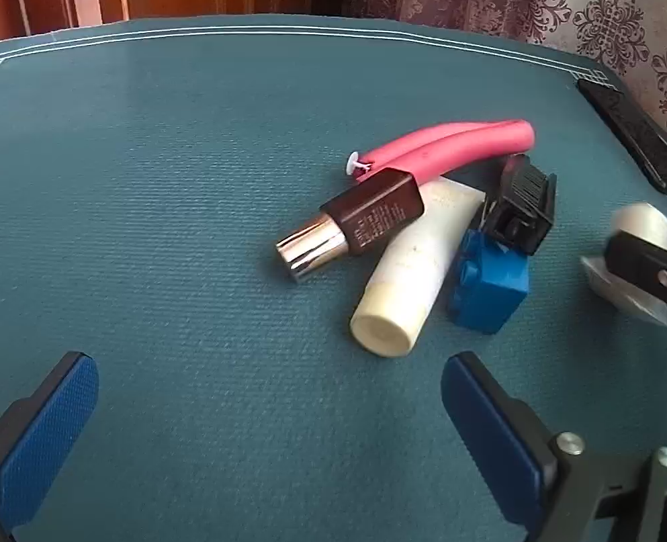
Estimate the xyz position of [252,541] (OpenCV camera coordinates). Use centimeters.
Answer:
(-2.1, 8.2, 10.4)

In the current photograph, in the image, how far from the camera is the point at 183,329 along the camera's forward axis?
141 millimetres

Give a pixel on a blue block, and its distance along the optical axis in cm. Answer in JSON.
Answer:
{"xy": [490, 285], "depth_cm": 13.6}

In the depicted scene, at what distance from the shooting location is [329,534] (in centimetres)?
10.9

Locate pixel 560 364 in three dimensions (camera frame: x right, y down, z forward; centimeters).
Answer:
(9.8, 4.1, 15.5)

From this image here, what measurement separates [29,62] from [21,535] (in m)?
0.35

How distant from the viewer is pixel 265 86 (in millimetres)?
245

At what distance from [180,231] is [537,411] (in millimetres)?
165

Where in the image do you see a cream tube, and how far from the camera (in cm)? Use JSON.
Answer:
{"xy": [412, 275], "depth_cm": 14.1}

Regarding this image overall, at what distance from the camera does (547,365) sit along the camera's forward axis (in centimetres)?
15.4

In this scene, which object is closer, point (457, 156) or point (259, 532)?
point (259, 532)

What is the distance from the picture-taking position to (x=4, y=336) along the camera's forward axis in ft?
0.40

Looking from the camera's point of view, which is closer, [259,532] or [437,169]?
[259,532]

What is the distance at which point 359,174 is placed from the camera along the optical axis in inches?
7.24

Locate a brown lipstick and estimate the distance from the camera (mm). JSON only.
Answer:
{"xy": [355, 225], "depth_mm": 149}

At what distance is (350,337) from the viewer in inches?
5.90

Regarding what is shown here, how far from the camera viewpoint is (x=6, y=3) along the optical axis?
0.60 meters

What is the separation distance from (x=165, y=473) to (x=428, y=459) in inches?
3.35

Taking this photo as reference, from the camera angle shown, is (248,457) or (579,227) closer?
(248,457)

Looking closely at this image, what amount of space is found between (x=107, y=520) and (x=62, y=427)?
45mm

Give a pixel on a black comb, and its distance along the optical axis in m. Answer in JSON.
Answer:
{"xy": [526, 201], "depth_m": 0.136}
